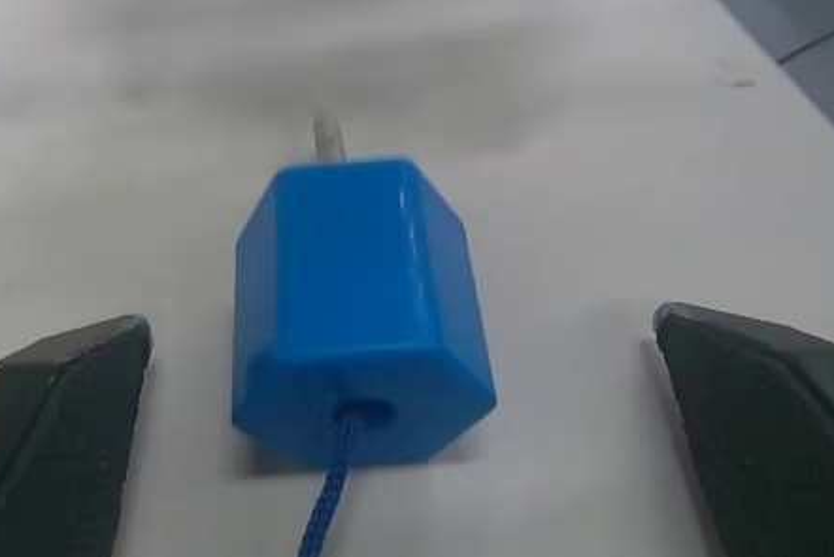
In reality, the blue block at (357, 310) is 3 centimeters wide.
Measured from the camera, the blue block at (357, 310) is 8 centimeters away.
